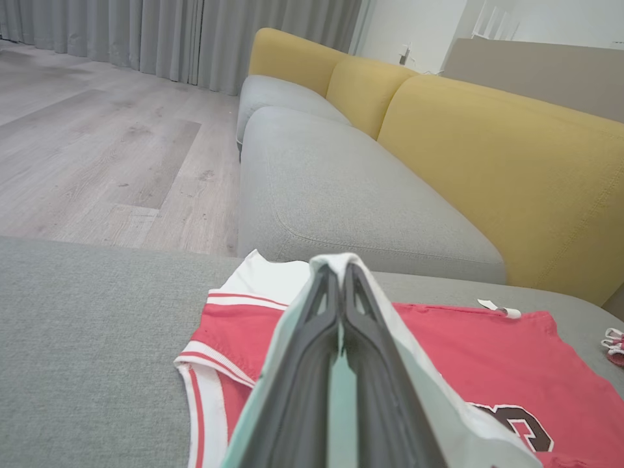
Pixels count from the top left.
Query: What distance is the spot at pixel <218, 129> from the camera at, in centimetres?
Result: 216.6 cm.
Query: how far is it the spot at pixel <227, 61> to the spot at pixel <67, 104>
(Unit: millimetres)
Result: 1799 mm.
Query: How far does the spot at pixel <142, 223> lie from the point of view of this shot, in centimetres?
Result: 104.0 cm.
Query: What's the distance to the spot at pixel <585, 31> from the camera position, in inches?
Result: 46.4 in.
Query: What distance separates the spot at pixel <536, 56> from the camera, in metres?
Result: 1.113 m.
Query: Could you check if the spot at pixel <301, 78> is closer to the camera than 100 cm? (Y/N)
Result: N.
